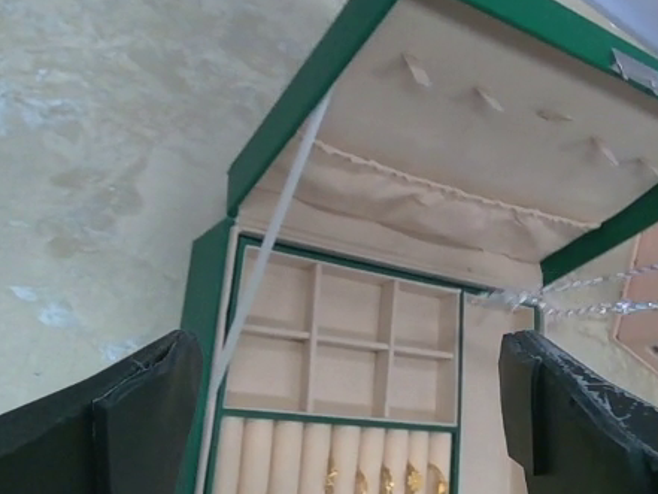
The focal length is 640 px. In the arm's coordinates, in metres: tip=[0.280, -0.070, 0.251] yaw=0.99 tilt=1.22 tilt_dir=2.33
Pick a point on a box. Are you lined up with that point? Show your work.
Box: at (481, 141)
Where the gripper would land, going straight down: (128, 404)
Gap right in the picture ≈ 0.124 m
Gap up in the picture ≈ 0.127 m
Picture right, in the arm's axes = (cos(yaw), sin(yaw)) = (cos(0.99), sin(0.99)) = (0.549, 0.836)
Picture up, in the arm's axes = (-sin(yaw), cos(yaw)) = (-0.836, 0.549)
Move = gap right × picture right + gap up × picture up = 0.124 × (0.549, 0.836) + 0.127 × (-0.836, 0.549) = (-0.038, 0.173) m
Target = tip + move = (0.280, -0.070) + (-0.038, 0.173) = (0.242, 0.103) m
Length of the move = √((-0.038)² + 0.173²) = 0.177 m
Lined up (within 0.02 m)? 0.177 ≥ 0.02, so no
